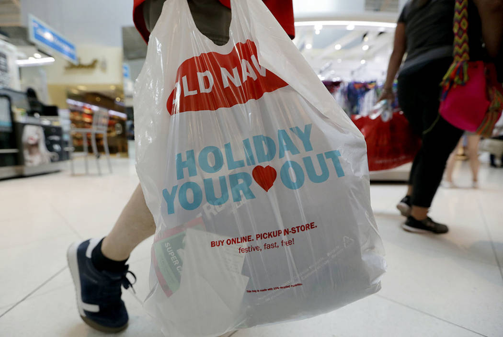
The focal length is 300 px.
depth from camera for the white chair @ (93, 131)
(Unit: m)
~4.023m
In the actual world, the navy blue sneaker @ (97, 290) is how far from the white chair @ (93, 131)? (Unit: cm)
~370.8cm
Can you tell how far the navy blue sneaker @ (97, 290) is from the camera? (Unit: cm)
~83.2cm
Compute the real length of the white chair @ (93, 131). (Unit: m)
~0.968m
